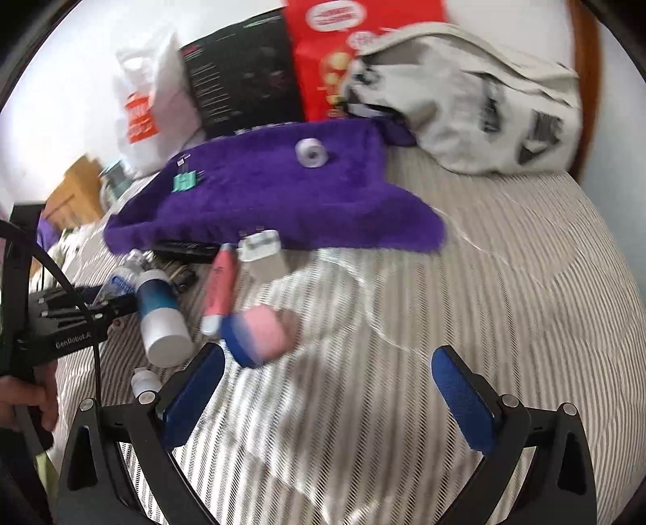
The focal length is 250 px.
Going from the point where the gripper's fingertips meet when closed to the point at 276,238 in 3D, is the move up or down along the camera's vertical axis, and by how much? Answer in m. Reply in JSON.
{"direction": "up", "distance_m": 0.062}

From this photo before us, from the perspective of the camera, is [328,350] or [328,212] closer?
[328,350]

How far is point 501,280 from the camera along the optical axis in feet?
0.494

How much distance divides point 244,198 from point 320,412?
22.2 centimetres

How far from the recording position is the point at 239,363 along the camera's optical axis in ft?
0.431

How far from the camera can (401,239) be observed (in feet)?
0.571

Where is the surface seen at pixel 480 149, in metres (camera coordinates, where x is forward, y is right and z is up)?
(0.201, 0.161, 0.132)

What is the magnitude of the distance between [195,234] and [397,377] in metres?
0.198

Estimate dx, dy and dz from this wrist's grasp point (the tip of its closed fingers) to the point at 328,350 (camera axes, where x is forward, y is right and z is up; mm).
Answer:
(12, -1, -8)

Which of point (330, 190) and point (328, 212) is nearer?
point (328, 212)

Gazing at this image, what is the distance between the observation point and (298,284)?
0.575ft

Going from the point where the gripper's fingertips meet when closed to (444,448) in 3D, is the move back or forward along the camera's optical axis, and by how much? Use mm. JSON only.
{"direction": "back", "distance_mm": 35}

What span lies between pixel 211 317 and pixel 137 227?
6.24 inches

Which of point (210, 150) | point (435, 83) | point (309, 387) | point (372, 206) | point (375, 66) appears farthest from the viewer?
point (210, 150)

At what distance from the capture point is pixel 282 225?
0.177m

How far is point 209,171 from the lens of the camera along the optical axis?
320 millimetres

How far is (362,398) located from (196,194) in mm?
301

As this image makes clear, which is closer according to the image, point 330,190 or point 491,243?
point 491,243

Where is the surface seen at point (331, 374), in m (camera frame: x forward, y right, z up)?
(0.132, 0.002, -0.056)

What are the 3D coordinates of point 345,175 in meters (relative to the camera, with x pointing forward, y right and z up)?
(0.249, 0.018, 0.106)

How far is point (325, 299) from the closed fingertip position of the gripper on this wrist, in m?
0.040

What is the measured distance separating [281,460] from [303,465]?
12 mm

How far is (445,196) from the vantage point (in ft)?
0.713

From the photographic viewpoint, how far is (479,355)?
0.123 meters

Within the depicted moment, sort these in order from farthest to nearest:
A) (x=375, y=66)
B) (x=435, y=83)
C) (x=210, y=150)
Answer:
(x=210, y=150) → (x=375, y=66) → (x=435, y=83)

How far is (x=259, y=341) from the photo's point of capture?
133mm

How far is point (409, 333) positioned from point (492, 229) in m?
0.129
